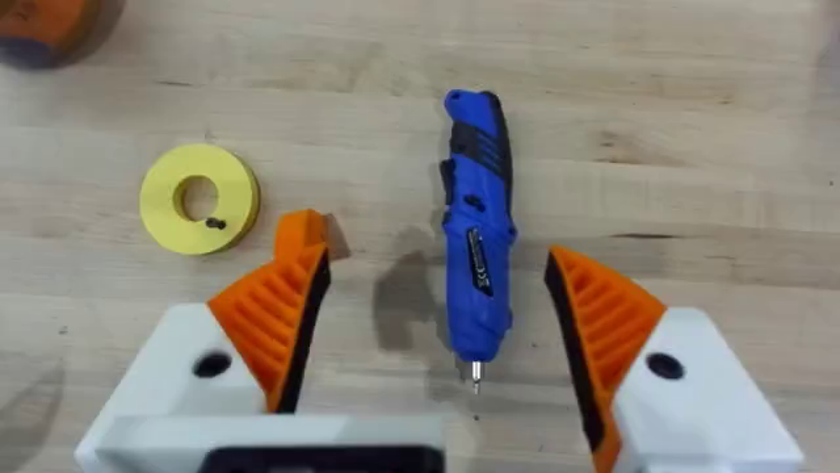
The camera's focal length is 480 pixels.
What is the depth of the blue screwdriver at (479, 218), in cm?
35.9
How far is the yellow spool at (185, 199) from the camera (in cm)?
37.4
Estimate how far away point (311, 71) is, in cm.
40.5
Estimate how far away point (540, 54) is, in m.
0.41
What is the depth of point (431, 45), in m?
0.41
